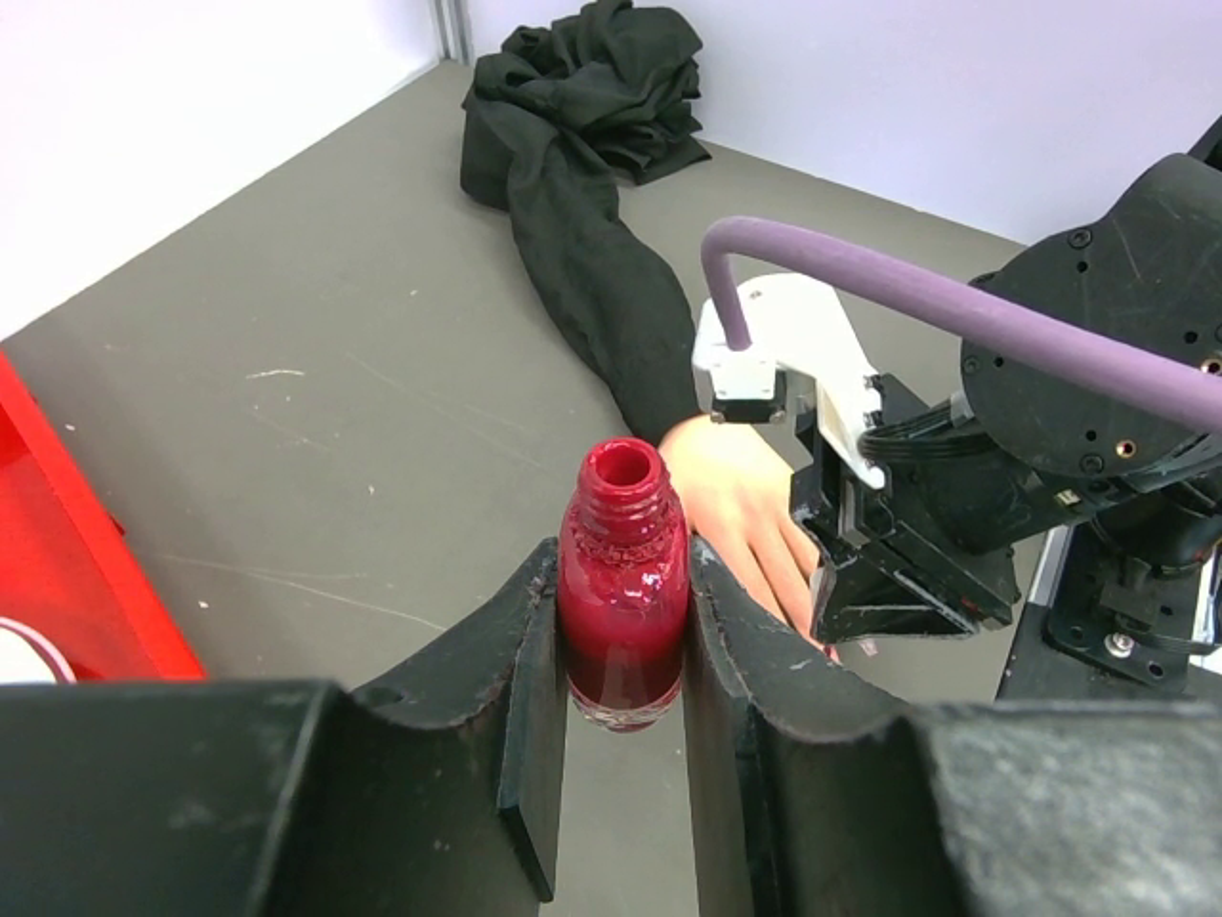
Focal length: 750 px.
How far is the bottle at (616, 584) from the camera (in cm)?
11.0
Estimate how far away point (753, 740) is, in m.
0.061
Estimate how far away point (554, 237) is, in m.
0.569
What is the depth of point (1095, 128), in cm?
56.3
